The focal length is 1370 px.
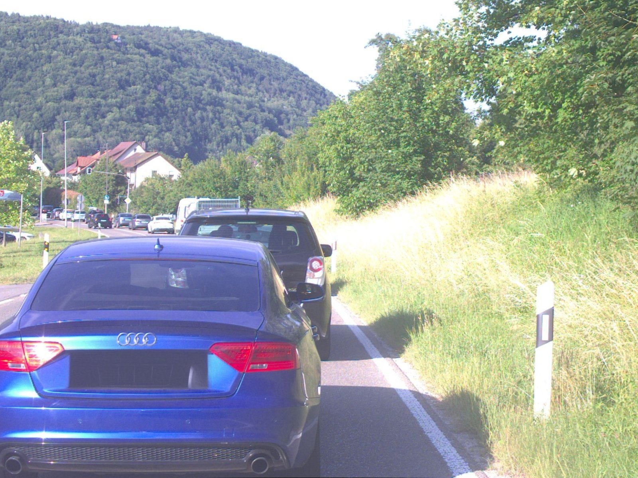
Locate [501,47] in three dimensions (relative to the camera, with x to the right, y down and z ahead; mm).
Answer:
(3701, -3870, 27755)

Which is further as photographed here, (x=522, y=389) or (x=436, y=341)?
(x=436, y=341)

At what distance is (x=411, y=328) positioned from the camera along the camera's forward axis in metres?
16.6

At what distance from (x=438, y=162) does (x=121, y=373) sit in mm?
51334

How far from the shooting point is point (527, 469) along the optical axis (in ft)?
26.6

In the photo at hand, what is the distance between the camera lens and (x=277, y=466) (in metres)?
6.61

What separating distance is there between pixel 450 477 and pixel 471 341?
682 cm

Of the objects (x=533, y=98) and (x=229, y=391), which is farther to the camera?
(x=533, y=98)

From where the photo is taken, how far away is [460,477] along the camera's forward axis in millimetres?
8009

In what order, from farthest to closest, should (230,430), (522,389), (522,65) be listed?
(522,65) > (522,389) > (230,430)

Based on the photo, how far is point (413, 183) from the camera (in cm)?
5717

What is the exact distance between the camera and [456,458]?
8744 millimetres

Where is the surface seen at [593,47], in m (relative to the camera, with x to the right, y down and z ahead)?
(4.78, -3.32, 23.84)

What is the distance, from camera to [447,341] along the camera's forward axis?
13.8m

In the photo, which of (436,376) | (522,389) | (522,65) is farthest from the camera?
(522,65)

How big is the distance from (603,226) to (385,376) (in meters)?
11.6

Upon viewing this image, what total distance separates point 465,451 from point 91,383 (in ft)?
11.6

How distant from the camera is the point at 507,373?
11.7 meters

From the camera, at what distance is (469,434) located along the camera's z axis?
9.72 metres

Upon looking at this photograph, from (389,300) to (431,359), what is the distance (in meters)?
8.85

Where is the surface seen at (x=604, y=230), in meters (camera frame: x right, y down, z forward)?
(4.67, -0.14, 22.37)

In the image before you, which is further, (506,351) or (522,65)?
(522,65)

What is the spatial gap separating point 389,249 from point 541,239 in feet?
34.3
